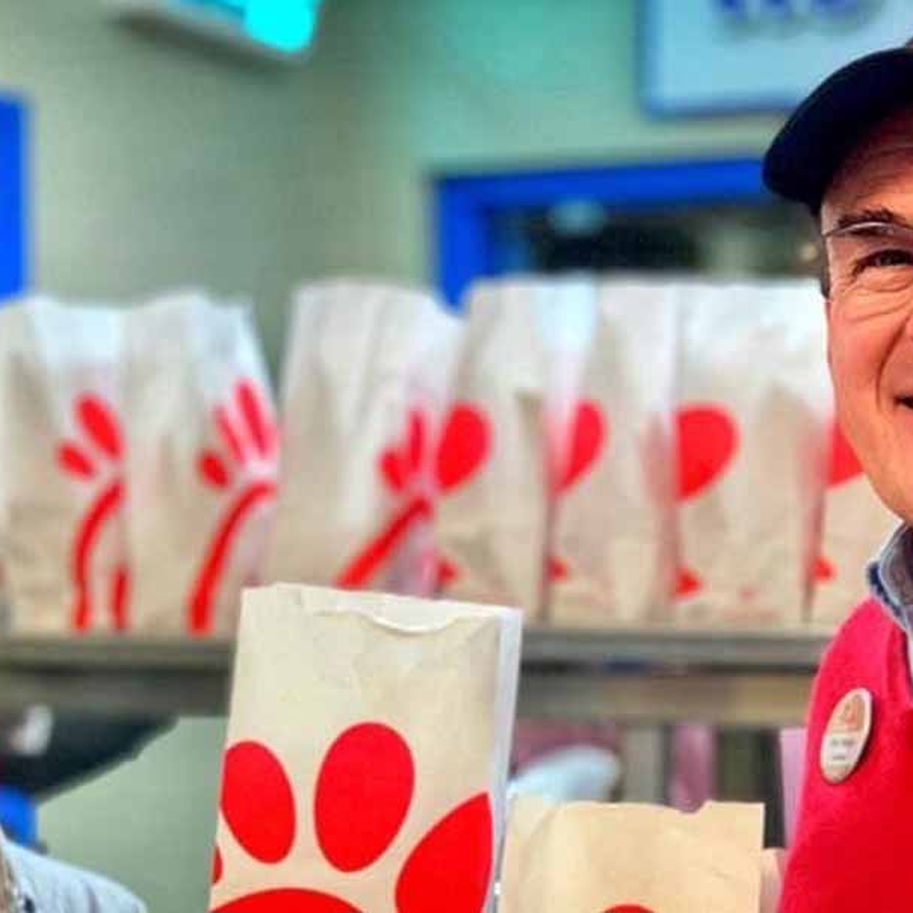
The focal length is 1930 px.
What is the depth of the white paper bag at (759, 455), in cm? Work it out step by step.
Opposite edges: (751, 284), (751, 628)
Real span ≈ 31.6 cm
Span in pixels = 628 - 284 = 344 px
Distance from the camera = focal length * real span / span in pixels = 1930 * 31.6 / 344 = 177.3 cm
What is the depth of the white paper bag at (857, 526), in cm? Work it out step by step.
Opposite edges: (839, 428), (816, 627)
Real span ≈ 17.9 cm
Span in pixels = sqrt((839 - 816)^2 + (627 - 428)^2) = 200 px
Distance from the camera = focal length * real span / span in pixels = 1930 * 17.9 / 200 = 172.7 cm
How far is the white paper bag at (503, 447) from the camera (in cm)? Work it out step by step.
Opposite edges: (535, 279), (475, 600)
Real span ≈ 31.6 cm
Span in pixels = sqrt((535 - 475)^2 + (600 - 279)^2) = 327 px
Distance from the camera = focal length * real span / span in pixels = 1930 * 31.6 / 327 = 186.5 cm
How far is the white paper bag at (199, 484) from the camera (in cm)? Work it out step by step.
Opposite edges: (199, 294), (199, 635)
Real span ≈ 35.3 cm
Span in pixels = 635 - 294 = 341 px
Distance from the camera = focal length * real span / span in pixels = 1930 * 35.3 / 341 = 199.8 cm
